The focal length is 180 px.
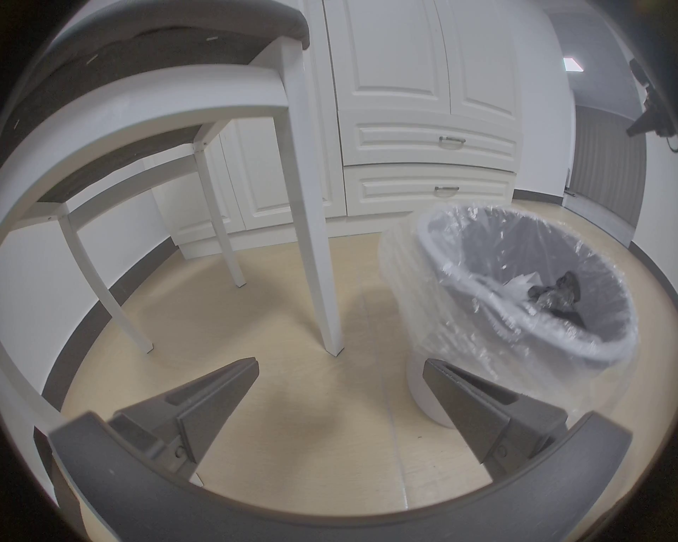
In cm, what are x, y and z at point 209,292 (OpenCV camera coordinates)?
(-41.1, 6.4, 50.6)

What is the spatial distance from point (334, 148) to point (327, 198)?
0.575 ft

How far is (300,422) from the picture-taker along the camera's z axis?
0.717 feet

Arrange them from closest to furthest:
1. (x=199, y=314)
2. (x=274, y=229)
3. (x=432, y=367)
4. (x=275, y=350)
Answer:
1. (x=432, y=367)
2. (x=275, y=350)
3. (x=199, y=314)
4. (x=274, y=229)

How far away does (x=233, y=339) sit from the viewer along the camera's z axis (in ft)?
1.17

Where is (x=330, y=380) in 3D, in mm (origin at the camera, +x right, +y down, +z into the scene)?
(-13, 178, 273)

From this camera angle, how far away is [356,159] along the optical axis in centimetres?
54.7

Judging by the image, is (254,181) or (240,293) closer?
(240,293)

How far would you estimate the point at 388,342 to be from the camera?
1.055 ft

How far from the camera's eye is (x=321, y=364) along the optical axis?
0.30 m

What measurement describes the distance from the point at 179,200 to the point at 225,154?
0.29m

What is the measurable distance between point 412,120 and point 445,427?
2.548 feet

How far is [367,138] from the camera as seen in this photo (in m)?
0.51

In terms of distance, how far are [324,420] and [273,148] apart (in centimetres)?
71.8

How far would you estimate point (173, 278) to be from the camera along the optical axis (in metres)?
0.60

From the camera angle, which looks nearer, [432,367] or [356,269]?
[432,367]

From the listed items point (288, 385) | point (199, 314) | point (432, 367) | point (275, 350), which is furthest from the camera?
point (199, 314)

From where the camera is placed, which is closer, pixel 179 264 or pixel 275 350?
pixel 275 350

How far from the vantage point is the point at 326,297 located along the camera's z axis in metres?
0.23

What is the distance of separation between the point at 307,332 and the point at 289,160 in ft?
1.02

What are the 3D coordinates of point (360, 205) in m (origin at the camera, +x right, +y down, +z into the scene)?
(0.080, -0.249, 0.651)

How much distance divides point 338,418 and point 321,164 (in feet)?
2.21

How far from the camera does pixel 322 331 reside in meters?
0.28
